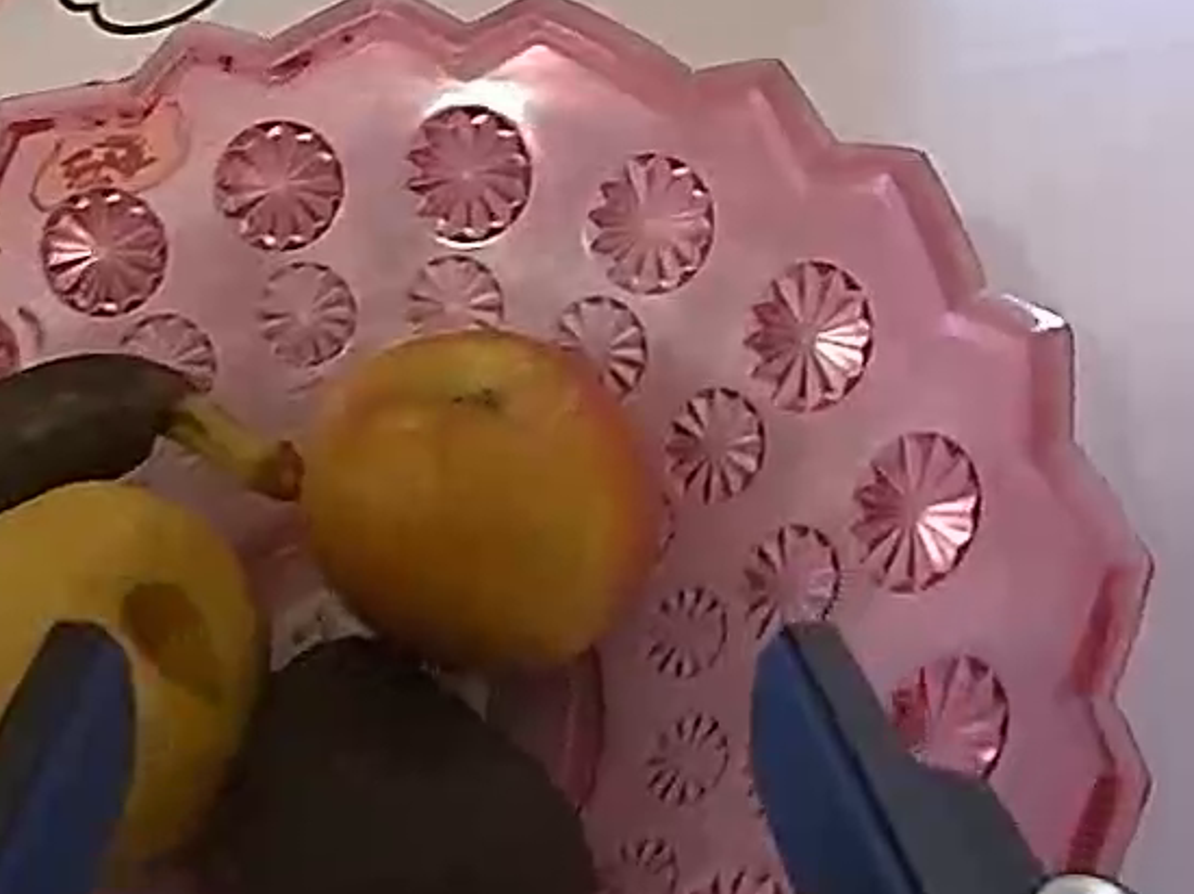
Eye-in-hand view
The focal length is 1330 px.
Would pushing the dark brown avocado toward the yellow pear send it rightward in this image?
no
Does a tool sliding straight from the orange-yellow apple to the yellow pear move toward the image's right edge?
no
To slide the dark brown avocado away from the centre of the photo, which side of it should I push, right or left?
right
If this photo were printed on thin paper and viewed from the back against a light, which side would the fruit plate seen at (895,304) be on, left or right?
left
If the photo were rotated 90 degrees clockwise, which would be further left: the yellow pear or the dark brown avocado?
the dark brown avocado
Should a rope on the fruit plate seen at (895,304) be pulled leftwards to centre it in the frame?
yes
